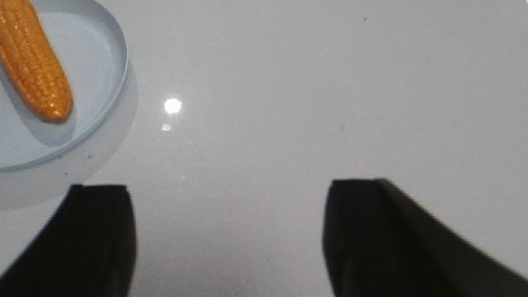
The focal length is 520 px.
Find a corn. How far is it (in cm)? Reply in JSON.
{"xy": [13, 28], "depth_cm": 42.6}
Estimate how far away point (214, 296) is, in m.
0.341
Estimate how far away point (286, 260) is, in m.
0.353
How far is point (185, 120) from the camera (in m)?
0.418
